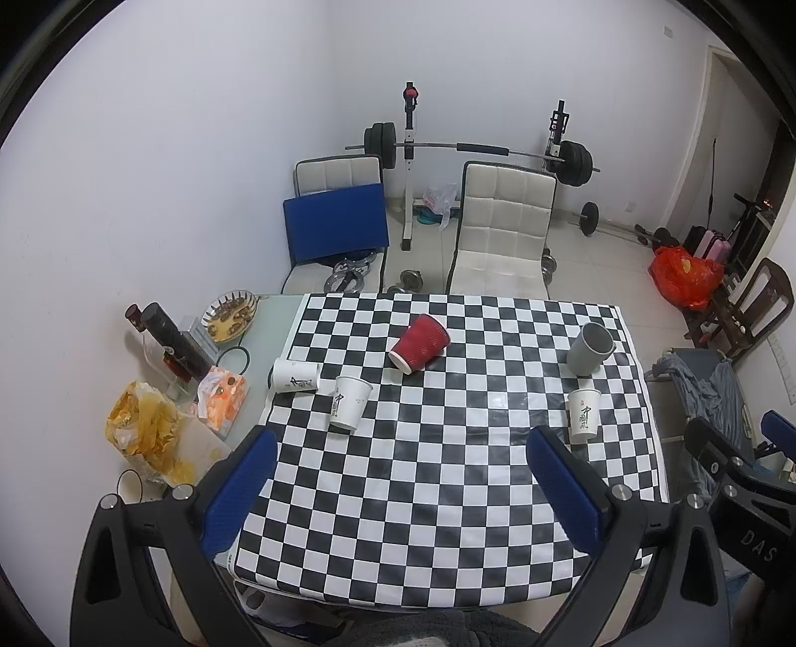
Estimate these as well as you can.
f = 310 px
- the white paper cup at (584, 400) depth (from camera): 51.1 cm.
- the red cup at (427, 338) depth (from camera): 60.9 cm.
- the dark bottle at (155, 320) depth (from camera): 44.1 cm.
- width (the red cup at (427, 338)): 7.7 cm.
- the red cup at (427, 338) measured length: 12.2 cm.
